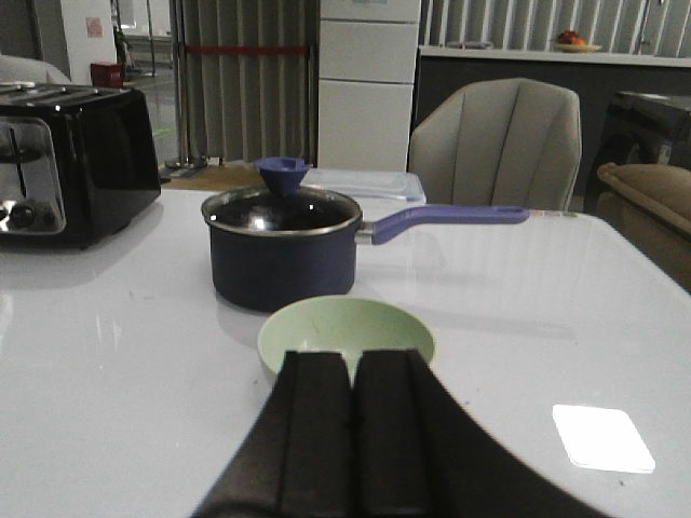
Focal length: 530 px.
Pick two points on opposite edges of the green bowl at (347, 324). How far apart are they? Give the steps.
Actual span ~ 13.4 cm
Opposite edges: (259, 333), (433, 341)
Span in the image = sqrt((433 - 259)**2 + (341 - 333)**2) = 174 px
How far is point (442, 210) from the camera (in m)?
0.574
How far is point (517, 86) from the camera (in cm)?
153.8
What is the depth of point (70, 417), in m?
0.394
